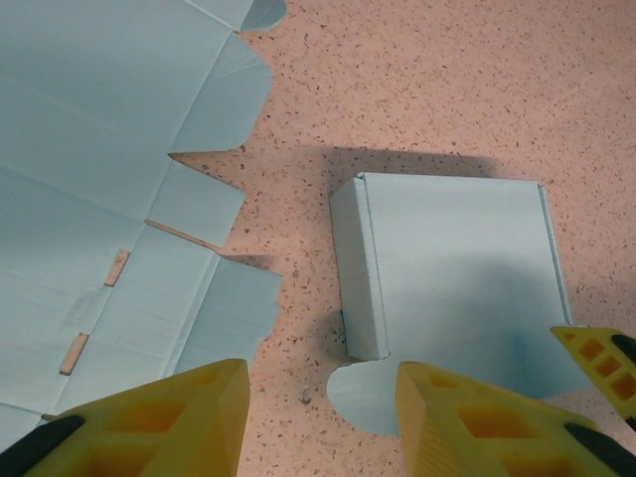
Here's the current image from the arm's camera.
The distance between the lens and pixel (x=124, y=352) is nineteen centimetres.
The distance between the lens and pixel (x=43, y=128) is twenty centimetres.
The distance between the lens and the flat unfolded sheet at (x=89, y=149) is twenty-one centimetres.
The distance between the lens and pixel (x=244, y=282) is twenty-two centimetres.
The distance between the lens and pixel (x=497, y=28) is thirty-six centimetres.
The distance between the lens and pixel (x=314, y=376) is twenty-three centimetres.
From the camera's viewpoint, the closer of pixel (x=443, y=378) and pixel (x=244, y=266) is pixel (x=443, y=378).
